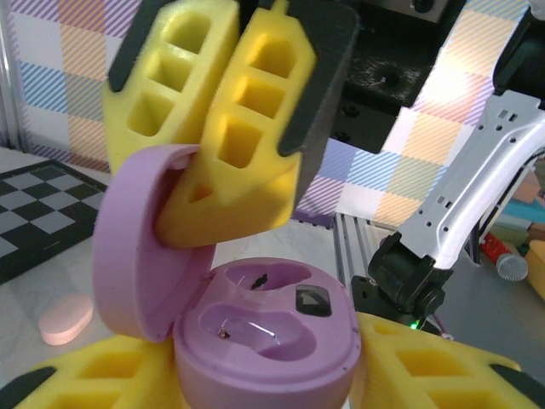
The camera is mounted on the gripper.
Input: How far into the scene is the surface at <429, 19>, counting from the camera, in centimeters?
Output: 9.7
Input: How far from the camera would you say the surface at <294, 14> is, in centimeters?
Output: 8.0
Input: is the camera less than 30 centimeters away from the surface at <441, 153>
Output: no
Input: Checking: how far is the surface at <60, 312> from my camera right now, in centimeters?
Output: 36.4
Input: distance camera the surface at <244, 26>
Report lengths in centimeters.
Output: 8.9
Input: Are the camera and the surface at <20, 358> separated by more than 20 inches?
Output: no
